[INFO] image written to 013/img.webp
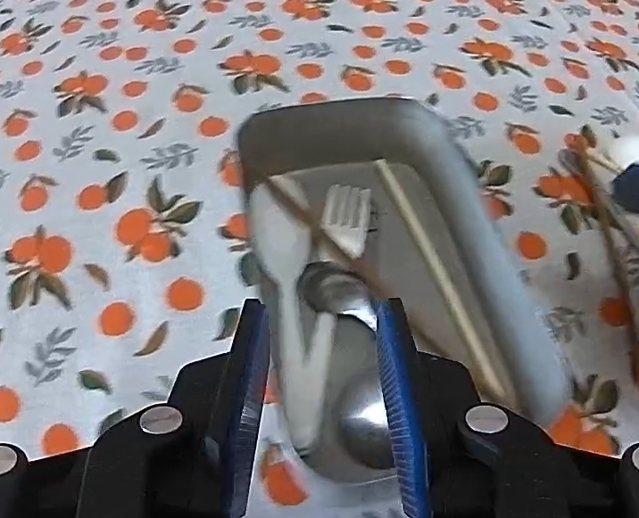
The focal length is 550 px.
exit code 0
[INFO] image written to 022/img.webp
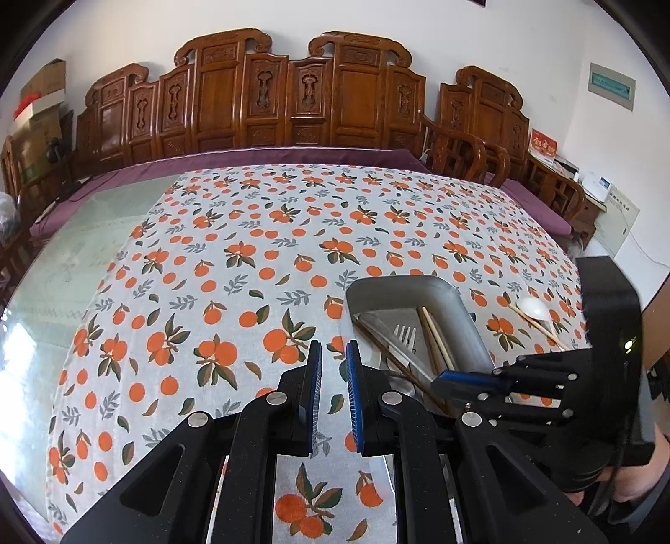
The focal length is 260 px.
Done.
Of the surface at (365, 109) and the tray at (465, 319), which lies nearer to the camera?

The tray at (465, 319).

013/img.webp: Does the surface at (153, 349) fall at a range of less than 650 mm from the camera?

Yes.

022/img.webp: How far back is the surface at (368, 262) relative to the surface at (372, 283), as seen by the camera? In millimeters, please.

Approximately 97 mm.

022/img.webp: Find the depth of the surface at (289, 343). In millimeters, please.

Approximately 254 mm.

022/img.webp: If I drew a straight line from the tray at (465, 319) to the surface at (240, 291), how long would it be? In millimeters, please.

Approximately 255 mm.

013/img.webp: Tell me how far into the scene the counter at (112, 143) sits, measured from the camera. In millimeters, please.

Approximately 362 mm.

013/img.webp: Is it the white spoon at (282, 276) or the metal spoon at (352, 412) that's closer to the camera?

The metal spoon.

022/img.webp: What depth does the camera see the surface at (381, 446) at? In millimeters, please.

Approximately 66 mm.

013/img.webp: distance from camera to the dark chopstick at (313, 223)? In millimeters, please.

Approximately 312 mm.

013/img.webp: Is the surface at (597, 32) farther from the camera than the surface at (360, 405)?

Yes.

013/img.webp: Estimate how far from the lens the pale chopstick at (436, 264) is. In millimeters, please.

Approximately 308 mm.

